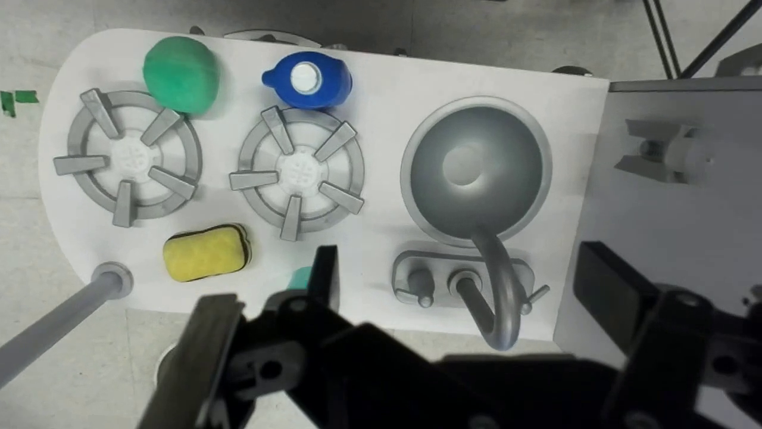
Input: With the photo rotated by two full turns, is the blue bottle at 333,80 to the left or right of the green ball?
Output: Right.
Input: With the camera held level facing south, which way from centre lies the yellow sponge, east or west?
Output: East.
Input: Would turning the camera left reduce the error in centring the green ball?
Output: Yes.
